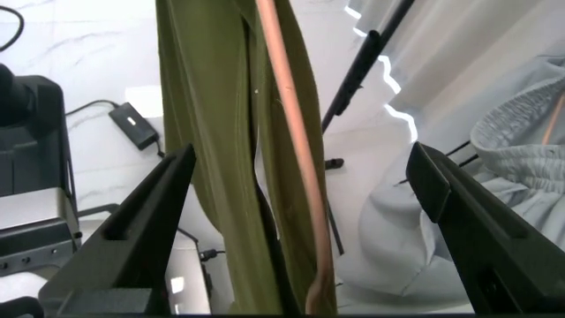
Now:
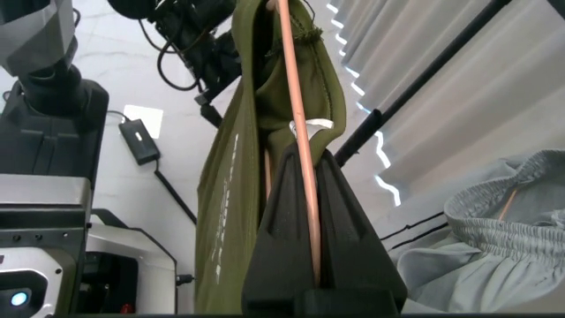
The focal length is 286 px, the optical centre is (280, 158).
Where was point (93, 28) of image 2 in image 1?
[52, 15]
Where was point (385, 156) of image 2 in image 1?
[394, 82]
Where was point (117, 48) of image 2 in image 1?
[84, 30]
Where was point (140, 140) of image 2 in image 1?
[134, 124]
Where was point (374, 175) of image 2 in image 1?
[384, 105]
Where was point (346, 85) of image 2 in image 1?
[338, 11]
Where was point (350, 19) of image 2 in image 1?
out of view
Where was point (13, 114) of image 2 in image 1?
out of view
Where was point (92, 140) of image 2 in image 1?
[54, 143]
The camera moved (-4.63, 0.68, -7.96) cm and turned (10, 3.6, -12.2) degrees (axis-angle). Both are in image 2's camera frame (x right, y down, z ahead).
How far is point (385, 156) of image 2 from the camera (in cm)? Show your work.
In image 1: (394, 82)
Lens distortion: small
Corrected for the turn = (394, 82) rotated by (-10, -3.6, 12.2) degrees = (379, 157)
Parallax in x = 379 - 385 = -6 px, too small to triangulate
Estimated depth ≈ 166.1 cm
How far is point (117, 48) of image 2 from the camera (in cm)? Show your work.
In image 1: (84, 30)
Lens distortion: small
Corrected for the turn = (84, 30) rotated by (-10, -3.6, 12.2) degrees = (98, 44)
Parallax in x = 98 - 117 = -19 px
Pixels from centre = 98 - 280 = -182 px
Depth = (focal length * move right - pixels from centre * move ahead) / parallax = (286 * (-4.63) - (-182) * (-7.96)) / (-19) = (-1324.18 - 1448.72) / (-19) = -2772.9 / (-19) = 145.9 cm
